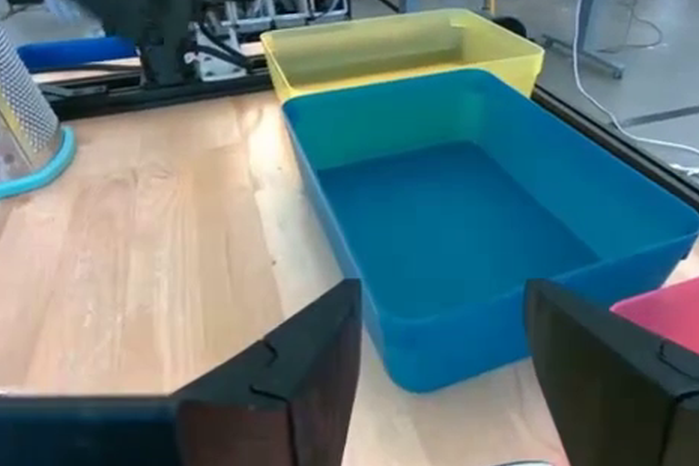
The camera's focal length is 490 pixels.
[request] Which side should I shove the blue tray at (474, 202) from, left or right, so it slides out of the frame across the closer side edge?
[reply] left
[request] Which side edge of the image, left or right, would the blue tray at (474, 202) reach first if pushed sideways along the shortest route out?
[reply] right
